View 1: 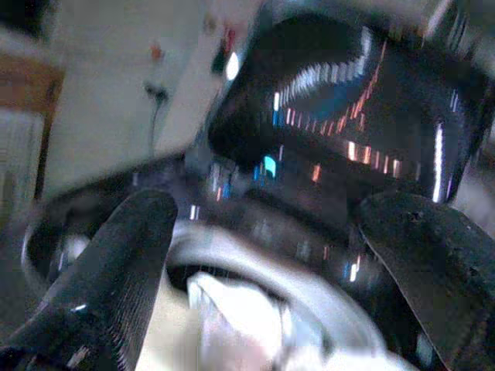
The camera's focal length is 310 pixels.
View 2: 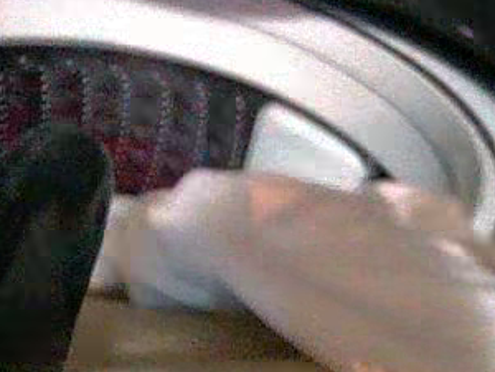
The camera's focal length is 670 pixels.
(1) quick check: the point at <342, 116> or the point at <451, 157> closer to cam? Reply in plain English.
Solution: Between the point at <342, 116> and the point at <451, 157>, the one more in the foreground is the point at <451, 157>.
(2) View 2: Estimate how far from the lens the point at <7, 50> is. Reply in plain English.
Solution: The camera sees the point at <7, 50> at a depth of 51.1 centimeters.
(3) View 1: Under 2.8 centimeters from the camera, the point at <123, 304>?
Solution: No
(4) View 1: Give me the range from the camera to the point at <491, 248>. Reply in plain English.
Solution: Measured from the camera, the point at <491, 248> is 6.3 centimeters away.
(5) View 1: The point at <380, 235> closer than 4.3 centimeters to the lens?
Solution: No
